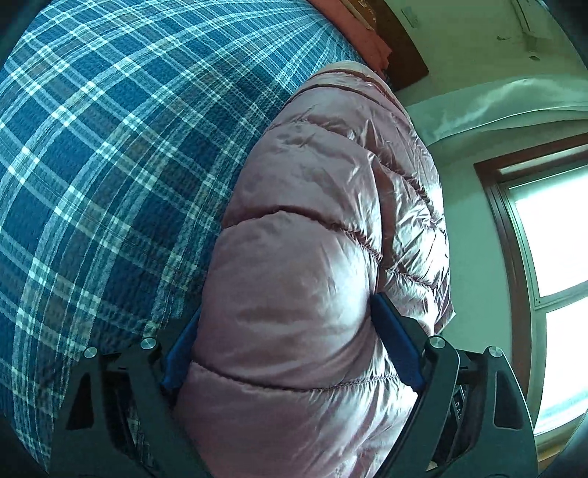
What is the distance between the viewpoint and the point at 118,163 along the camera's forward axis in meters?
0.084

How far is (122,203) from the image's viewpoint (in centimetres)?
8.5

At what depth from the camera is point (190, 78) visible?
0.123 m

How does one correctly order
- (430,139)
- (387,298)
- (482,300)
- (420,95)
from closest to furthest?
(387,298) → (482,300) → (430,139) → (420,95)

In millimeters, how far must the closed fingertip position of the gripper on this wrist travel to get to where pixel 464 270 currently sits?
785

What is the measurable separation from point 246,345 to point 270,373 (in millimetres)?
13

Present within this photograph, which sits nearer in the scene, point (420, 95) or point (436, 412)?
point (436, 412)

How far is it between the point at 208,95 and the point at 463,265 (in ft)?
2.811

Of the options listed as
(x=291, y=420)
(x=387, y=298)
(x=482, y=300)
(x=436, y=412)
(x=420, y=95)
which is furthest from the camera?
(x=420, y=95)

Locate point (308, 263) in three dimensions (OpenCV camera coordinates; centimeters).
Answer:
(0.5, 0.8, 8.3)

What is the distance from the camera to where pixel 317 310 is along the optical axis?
8.0cm

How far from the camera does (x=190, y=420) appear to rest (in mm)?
61

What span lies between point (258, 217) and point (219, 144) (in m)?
0.077

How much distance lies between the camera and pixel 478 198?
0.687 metres

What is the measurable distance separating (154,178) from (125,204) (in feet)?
0.071

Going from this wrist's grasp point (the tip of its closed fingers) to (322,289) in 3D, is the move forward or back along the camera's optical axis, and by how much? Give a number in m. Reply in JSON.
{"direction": "back", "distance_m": 0.049}

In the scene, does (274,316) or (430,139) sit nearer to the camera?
(274,316)

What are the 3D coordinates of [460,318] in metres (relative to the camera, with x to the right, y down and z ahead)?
(0.545, 0.255, 0.571)

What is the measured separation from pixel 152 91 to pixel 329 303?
156 mm

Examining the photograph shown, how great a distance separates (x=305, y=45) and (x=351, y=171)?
38.1 centimetres

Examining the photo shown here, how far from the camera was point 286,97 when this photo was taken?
20.7 centimetres

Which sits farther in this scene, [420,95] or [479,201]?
[420,95]

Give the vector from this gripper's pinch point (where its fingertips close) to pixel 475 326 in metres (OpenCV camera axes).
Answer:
(0.583, 0.239, 0.392)

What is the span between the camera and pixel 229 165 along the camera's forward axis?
0.465ft

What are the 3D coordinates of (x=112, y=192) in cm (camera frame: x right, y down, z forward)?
(-8.5, -2.3, 8.1)

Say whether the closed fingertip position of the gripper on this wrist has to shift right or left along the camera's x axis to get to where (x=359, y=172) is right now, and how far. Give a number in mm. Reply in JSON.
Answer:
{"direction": "right", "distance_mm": 32}

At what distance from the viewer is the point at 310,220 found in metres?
0.090
